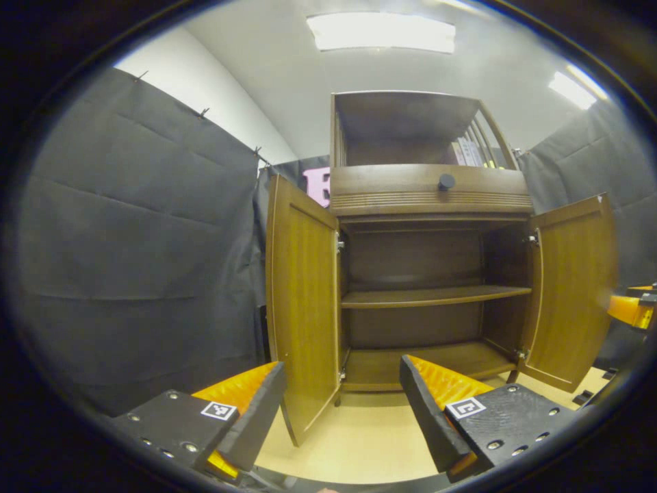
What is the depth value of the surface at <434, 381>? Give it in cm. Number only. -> 9.7
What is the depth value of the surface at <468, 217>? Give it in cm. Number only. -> 46.9
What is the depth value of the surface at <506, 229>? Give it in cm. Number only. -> 61.0
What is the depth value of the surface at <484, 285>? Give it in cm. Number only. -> 66.3
